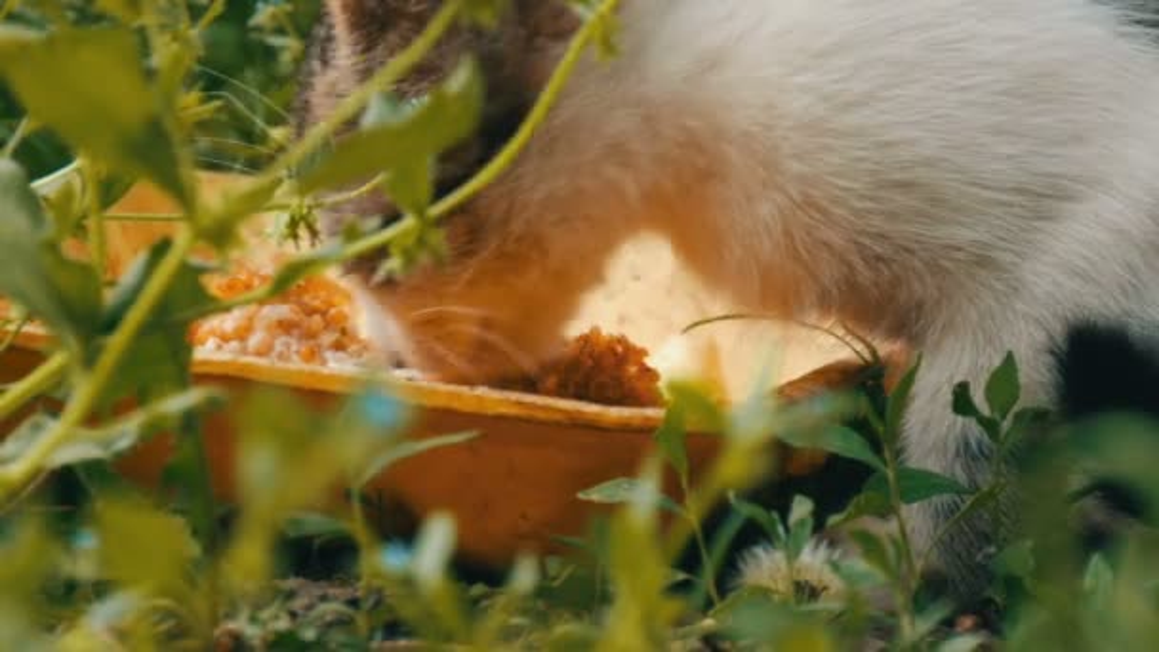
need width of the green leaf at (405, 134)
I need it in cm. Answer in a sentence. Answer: The green leaf at (405, 134) is approximately 1.7 cm in width.
